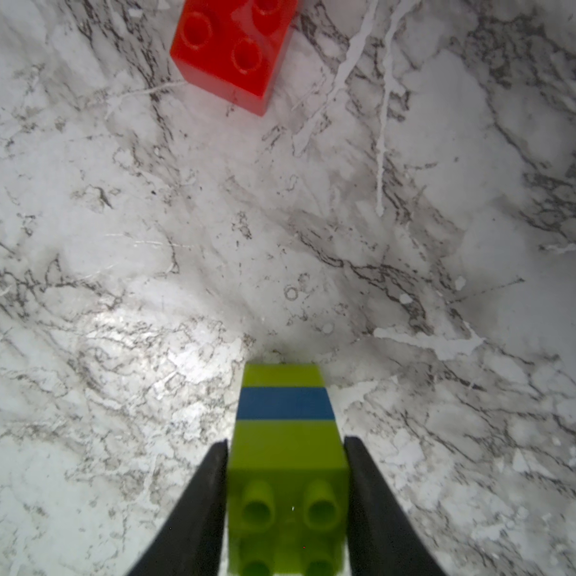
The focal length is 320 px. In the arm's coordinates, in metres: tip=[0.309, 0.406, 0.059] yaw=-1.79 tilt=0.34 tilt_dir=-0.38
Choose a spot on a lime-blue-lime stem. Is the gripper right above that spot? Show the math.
Lime-blue-lime stem: pixel (285, 403)
Where the gripper would land: (284, 463)
Error right in the picture: about 0.001 m
Error up in the picture: about 0.010 m
Picture right, in the arm's axes = (cos(yaw), sin(yaw)) = (cos(-1.79), sin(-1.79)) = (-0.217, -0.976)
Picture up, in the arm's axes = (-sin(yaw), cos(yaw)) = (0.976, -0.217)
Move = error right * picture right + error up * picture up = 0.001 * (-0.217, -0.976) + 0.010 * (0.976, -0.217) = (0.010, -0.003) m
Goal = tip + move = (0.309, 0.406) + (0.010, -0.003) = (0.319, 0.403) m
Distance to move = sqrt(0.010^2 + (-0.003)^2) = 0.010 m
Lined up (within 0.02 m)? 0.010 < 0.02, so yes
